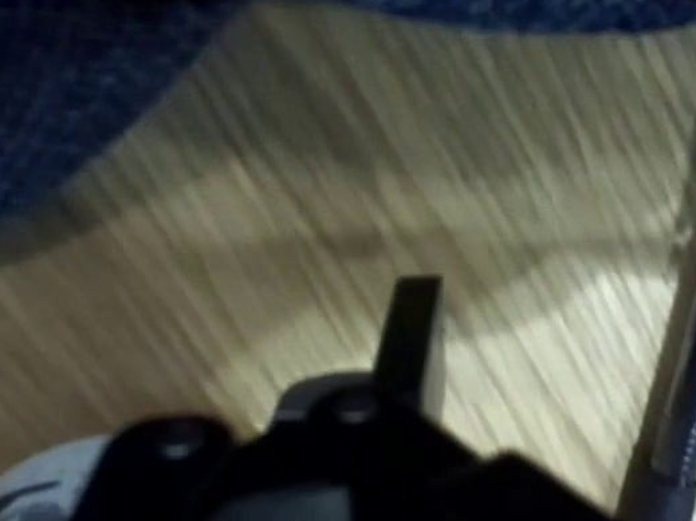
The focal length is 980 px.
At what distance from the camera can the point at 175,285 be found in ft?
0.594

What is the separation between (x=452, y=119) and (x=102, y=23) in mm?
62

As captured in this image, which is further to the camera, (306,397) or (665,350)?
(665,350)

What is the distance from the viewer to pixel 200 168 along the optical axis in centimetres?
17.2

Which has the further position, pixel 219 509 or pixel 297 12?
pixel 297 12

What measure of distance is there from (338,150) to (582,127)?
0.041 meters

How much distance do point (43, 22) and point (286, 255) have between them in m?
0.066

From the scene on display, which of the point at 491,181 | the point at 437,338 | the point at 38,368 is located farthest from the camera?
the point at 38,368

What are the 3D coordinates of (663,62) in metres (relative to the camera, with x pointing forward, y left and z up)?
(0.156, -0.052, 0.033)

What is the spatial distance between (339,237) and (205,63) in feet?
0.121

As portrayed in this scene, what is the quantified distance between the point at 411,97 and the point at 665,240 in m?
0.052

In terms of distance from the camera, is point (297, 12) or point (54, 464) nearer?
point (297, 12)

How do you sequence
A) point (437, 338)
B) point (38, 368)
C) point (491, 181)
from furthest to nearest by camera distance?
point (38, 368)
point (491, 181)
point (437, 338)

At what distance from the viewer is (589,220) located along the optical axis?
0.169 metres

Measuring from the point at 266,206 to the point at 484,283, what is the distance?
0.133 feet

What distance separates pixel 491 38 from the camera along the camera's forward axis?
0.517ft

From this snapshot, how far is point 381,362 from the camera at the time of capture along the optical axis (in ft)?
0.427

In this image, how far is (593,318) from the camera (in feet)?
0.578

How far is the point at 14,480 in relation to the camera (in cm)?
17.9

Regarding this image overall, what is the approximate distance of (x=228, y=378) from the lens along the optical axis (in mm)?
188

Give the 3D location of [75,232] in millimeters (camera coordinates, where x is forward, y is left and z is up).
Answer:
(178, 45, 5)

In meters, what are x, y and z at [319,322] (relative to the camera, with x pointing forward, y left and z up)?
(0.181, 0.005, -0.011)

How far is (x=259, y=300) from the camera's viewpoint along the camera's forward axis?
7.11 inches
